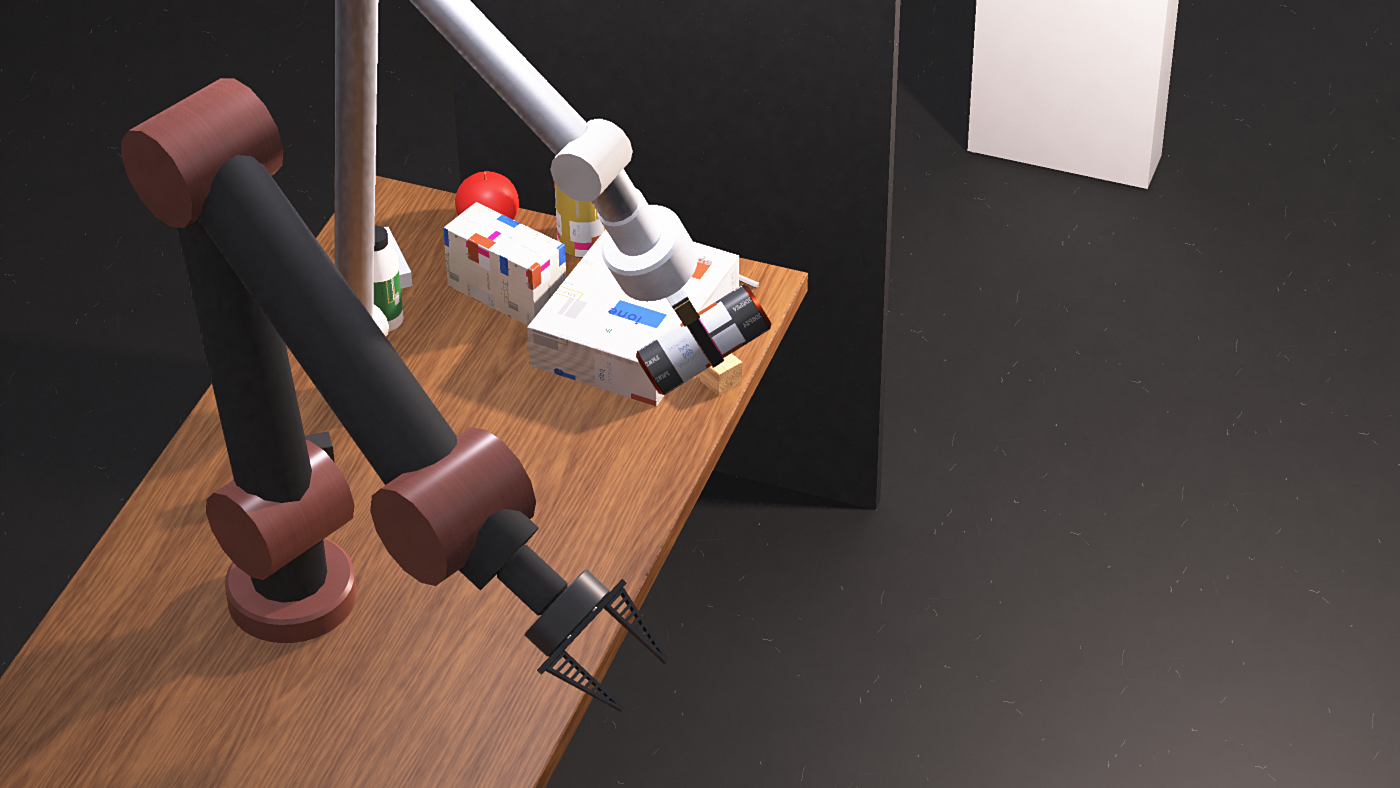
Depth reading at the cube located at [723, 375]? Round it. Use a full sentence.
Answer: The camera is separated from the cube located at [723, 375] by 12 ft.
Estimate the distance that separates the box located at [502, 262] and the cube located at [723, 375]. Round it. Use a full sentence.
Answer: From the box located at [502, 262] to the cube located at [723, 375] it is 1 ft.
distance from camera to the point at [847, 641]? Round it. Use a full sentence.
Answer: In camera coordinates, the point at [847, 641] has a depth of 14 ft.
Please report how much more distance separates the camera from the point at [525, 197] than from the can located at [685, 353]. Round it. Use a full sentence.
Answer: The depth gap between the can located at [685, 353] and the farther point at [525, 197] is 3 ft.
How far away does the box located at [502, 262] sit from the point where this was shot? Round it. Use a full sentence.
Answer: Seen from the camera, the box located at [502, 262] lies at a depth of 12 ft.
